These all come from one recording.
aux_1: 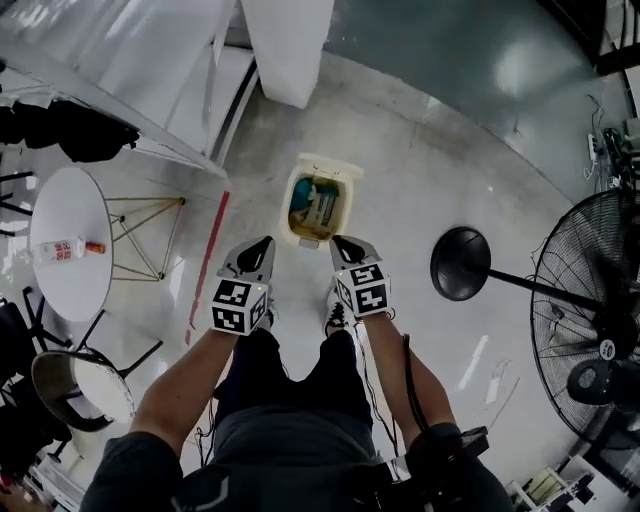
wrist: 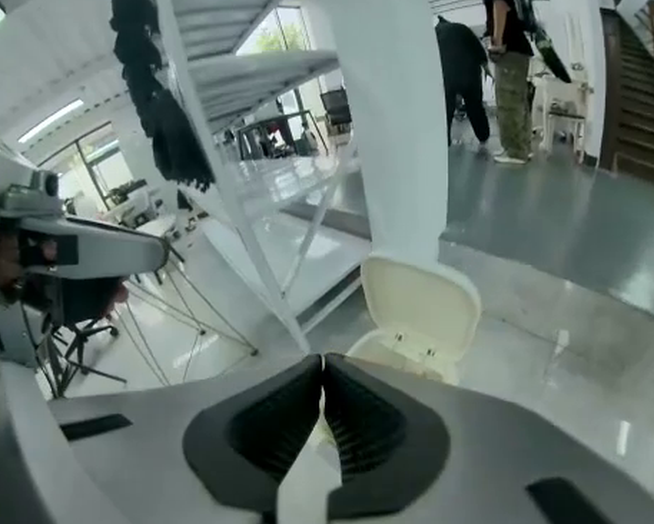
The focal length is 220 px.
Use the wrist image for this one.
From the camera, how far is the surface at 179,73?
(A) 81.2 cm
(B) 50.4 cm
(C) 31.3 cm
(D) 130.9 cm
C
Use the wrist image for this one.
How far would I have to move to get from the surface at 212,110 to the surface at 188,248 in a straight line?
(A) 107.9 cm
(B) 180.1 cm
B
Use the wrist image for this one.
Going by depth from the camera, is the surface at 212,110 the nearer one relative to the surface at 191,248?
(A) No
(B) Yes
B
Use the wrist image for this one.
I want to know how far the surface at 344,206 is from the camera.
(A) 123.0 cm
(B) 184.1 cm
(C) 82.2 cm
A
